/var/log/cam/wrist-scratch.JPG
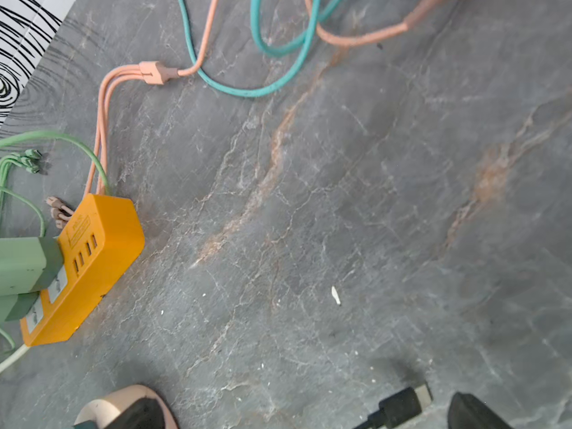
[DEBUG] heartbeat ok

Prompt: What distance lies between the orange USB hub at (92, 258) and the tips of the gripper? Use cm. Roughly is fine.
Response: 21 cm

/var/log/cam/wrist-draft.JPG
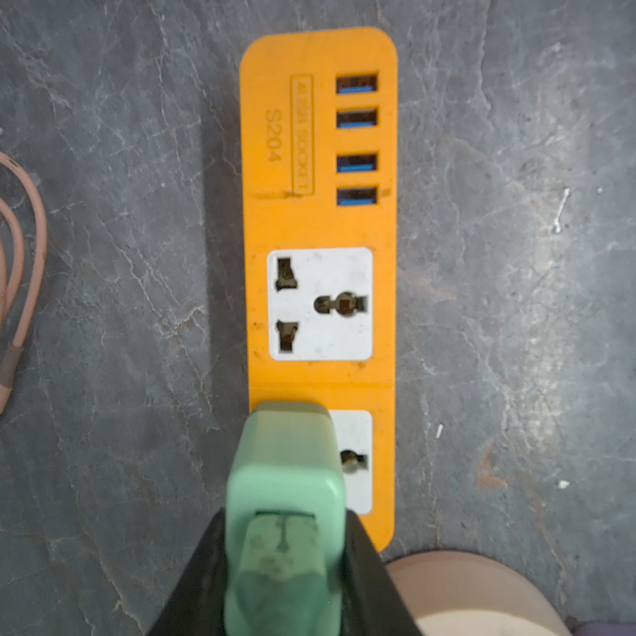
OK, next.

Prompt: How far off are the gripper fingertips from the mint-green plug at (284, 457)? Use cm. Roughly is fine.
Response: 3 cm

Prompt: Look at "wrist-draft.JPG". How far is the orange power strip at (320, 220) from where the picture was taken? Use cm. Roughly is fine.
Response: 11 cm

